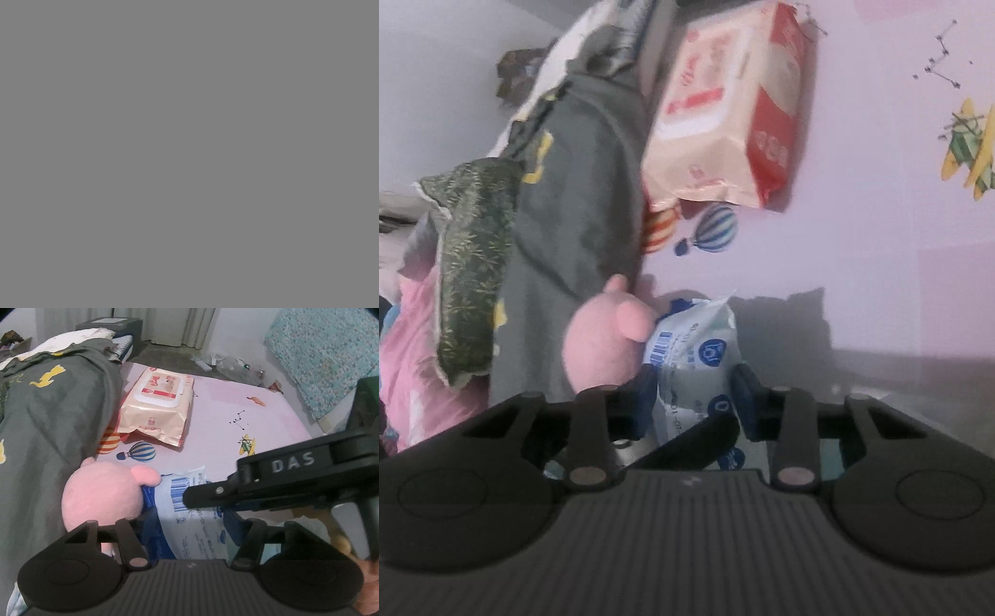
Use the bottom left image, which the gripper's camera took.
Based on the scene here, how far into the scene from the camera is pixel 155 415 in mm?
261

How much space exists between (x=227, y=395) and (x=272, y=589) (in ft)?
1.470

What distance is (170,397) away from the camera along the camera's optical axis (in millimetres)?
278

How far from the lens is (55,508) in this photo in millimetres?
146

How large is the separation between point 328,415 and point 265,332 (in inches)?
46.64

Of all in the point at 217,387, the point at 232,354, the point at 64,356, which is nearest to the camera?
the point at 64,356

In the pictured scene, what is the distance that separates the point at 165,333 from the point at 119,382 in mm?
1941

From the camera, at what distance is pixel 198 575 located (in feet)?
0.178

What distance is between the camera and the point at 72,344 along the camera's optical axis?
289mm

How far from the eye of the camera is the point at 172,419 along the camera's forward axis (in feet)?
0.879

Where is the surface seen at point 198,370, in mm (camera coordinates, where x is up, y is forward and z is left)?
(931, 1485, -60)

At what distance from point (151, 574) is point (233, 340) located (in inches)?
81.65

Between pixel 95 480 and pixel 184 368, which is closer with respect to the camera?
pixel 95 480

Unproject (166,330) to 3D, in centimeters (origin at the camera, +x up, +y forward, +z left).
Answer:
(159.1, 157.2, 29.1)

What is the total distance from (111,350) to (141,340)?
1.895 meters

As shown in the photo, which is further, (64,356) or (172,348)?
(172,348)

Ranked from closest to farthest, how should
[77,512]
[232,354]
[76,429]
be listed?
[77,512] → [76,429] → [232,354]

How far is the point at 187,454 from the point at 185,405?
0.083 meters

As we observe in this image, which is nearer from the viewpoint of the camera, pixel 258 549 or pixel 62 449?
pixel 258 549

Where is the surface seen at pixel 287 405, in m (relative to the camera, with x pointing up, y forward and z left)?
(0.207, 0.495, -0.313)

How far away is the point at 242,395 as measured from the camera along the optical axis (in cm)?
44.5

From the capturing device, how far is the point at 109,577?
0.157 feet

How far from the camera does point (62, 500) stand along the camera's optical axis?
0.498 ft
